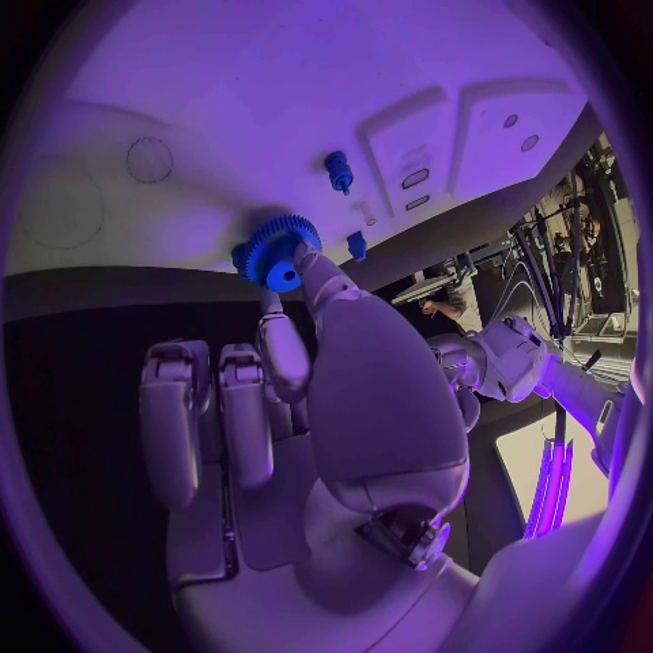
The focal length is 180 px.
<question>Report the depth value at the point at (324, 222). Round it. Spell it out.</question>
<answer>sixteen centimetres</answer>
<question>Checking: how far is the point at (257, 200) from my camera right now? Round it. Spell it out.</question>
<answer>eleven centimetres</answer>
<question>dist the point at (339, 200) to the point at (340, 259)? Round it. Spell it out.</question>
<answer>twelve centimetres</answer>
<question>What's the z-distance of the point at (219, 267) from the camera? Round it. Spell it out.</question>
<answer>sixteen centimetres</answer>
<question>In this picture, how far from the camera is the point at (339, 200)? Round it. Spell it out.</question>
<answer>fourteen centimetres</answer>
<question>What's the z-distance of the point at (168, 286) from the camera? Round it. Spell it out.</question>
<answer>fifteen centimetres</answer>
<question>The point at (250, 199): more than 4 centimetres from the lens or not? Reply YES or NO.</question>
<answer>YES</answer>
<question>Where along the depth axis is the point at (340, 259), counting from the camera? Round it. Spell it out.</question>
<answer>twenty-five centimetres</answer>
